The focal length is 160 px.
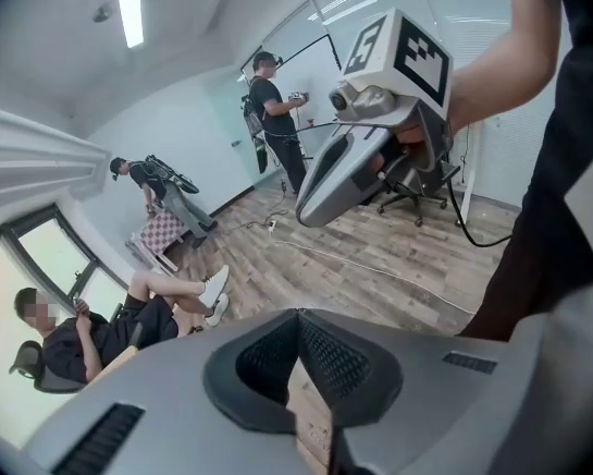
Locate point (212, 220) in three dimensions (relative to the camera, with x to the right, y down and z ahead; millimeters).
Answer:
(-1464, -287, 2653)

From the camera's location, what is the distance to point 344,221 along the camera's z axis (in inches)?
63.99

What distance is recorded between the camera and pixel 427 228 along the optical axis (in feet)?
3.815

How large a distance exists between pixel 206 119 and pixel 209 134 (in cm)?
29.0

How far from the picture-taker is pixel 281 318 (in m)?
0.098

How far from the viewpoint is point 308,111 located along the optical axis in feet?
5.739

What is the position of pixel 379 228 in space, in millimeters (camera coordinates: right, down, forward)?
(749, -79, 1383)

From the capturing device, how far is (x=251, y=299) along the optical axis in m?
1.312

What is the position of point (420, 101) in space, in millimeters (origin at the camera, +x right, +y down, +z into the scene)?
(84, -90, 73)

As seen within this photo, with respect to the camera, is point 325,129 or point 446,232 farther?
point 325,129

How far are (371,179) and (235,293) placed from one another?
1551 mm

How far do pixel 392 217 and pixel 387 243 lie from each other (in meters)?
0.344

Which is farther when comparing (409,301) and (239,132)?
(239,132)

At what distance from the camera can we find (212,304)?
2.943 feet

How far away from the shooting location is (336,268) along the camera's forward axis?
124.9cm

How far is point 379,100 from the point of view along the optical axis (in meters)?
0.087

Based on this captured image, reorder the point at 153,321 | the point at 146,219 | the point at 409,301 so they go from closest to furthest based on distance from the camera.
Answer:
the point at 153,321, the point at 409,301, the point at 146,219

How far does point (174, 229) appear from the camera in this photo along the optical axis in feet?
6.814

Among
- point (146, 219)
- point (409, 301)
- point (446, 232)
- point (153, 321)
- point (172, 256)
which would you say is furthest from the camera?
point (172, 256)

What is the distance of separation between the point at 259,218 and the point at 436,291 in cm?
215.9

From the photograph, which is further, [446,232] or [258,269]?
[258,269]

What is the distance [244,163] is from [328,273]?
9.492 ft

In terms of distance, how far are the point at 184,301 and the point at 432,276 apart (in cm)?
165.4
